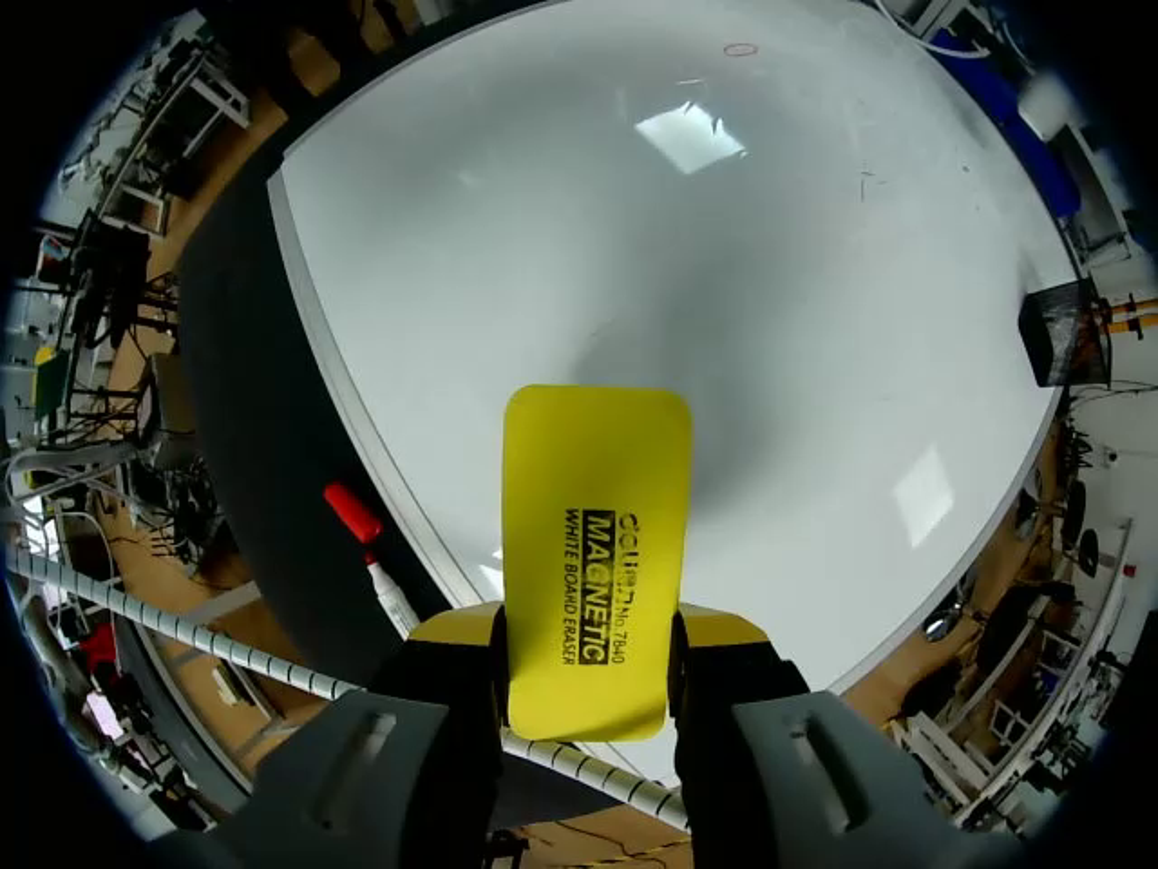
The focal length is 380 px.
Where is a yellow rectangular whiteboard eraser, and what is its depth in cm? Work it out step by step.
Position in the image: (596, 545)
Endpoints: (502, 561), (683, 566)
Apparent size = √((683 − 502)² + (566 − 561)²) = 181 px
True size ≈ 4.4 cm
Depth = focal length × true size / apparent size = 380 × 4.4 / 181 = 9.2 cm
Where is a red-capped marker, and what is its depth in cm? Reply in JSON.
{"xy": [364, 529], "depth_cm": 17.8}
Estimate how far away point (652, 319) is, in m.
0.171
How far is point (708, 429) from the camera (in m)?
0.171
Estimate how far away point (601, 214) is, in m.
0.170
